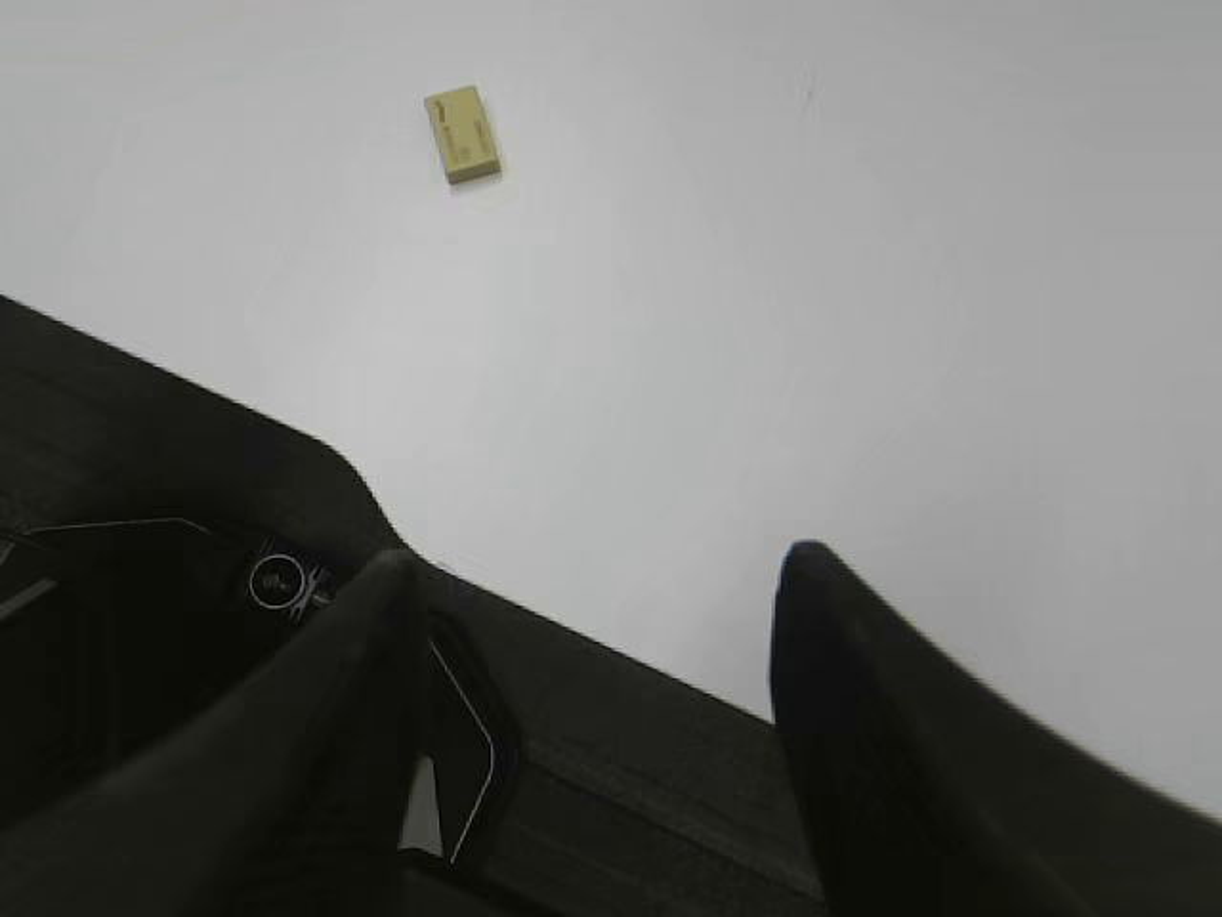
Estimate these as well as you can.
**Question:** Actual length of the yellow block at <461, 134>, please.
(A) 6.8cm
(B) 0.8cm
(C) 3.4cm
(D) 1.7cm
**Answer:** (C)

**Question:** Need depth of the yellow block at <461, 134> from the camera.
(A) 64.9cm
(B) 20.1cm
(C) 116.5cm
(D) 36.1cm
**Answer:** (D)

**Question:** Please check if the yellow block at <461, 134>'s width goes beyond 0.8cm.
(A) Yes
(B) No
**Answer:** (A)

